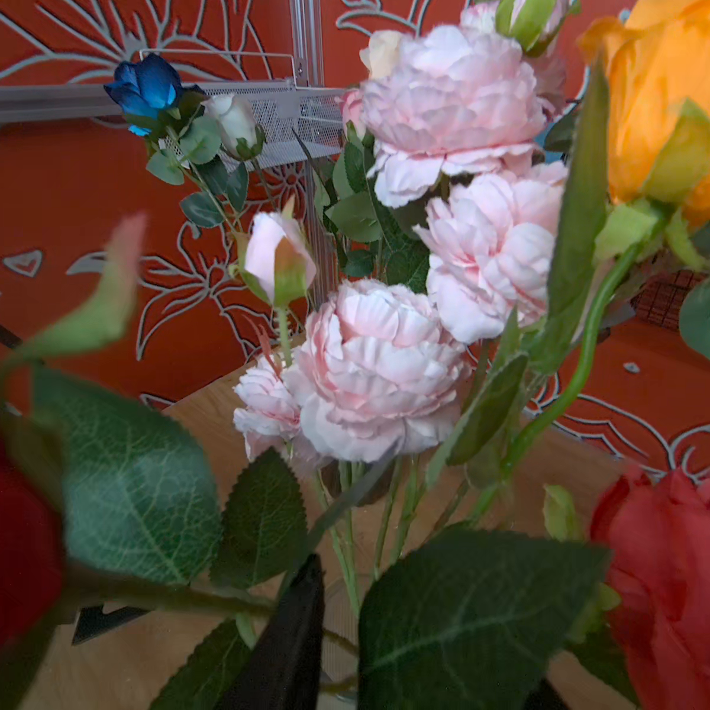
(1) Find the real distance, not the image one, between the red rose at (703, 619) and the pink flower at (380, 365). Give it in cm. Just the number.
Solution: 12
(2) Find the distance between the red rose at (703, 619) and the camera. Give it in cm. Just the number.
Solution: 12
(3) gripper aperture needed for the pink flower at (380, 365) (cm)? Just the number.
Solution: 6
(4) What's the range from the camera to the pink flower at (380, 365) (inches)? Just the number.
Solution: 5
